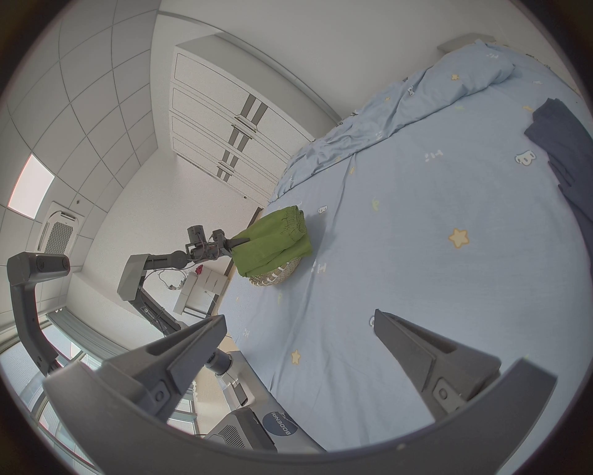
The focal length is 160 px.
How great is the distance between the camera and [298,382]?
0.942 ft

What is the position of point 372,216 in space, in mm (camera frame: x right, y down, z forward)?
(196, -54, 383)

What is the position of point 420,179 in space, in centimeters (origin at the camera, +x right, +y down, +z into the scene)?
(29.5, -13.8, 30.6)

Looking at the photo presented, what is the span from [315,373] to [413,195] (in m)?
0.442

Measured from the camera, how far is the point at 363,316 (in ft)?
0.894

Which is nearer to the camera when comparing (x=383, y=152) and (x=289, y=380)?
(x=289, y=380)

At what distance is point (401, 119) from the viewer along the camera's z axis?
0.419 m

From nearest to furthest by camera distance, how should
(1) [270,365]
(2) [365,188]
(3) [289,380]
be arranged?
(3) [289,380] → (1) [270,365] → (2) [365,188]

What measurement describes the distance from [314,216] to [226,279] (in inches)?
116.53

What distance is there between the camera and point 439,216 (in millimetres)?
237

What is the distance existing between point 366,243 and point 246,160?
176.9 centimetres

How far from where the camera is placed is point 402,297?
0.769ft

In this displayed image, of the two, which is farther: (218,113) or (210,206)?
(210,206)

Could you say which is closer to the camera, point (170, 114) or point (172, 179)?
point (170, 114)

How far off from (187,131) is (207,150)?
1.118 ft

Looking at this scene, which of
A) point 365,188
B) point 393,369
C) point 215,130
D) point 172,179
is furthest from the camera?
point 172,179

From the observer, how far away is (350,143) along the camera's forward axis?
2.052 ft

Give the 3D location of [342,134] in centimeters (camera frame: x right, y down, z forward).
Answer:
(22.0, -47.4, 64.5)

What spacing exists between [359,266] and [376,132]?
527 mm

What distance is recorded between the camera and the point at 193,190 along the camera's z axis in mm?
2970

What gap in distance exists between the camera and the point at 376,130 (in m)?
0.506

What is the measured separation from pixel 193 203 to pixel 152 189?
0.979 meters

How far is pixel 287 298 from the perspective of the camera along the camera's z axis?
0.489 meters
